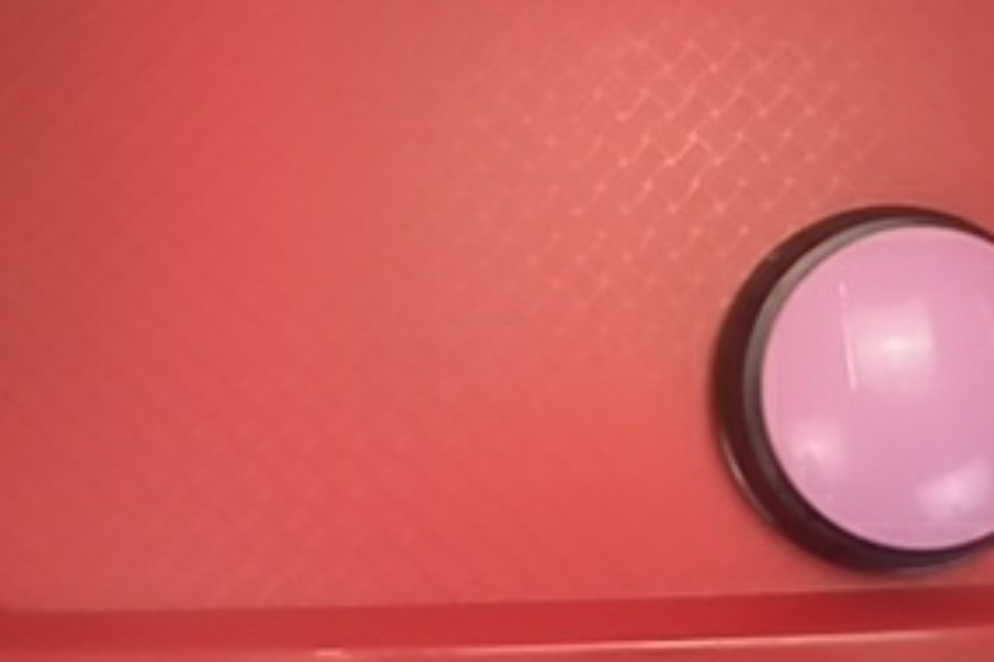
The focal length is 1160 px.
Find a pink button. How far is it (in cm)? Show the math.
Position in the image: (911, 387)
Opposite edges: (892, 226), (945, 548)
Size in pixels = sqrt((945 - 892)^2 + (548 - 226)^2) = 326 px
Physical size: about 7.1 cm
Distance from the camera = focal length * physical size / size in pixels = 1160 * 7.1 / 326 = 25.3 cm
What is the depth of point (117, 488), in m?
0.28
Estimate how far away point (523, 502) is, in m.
0.28
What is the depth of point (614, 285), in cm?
28.7
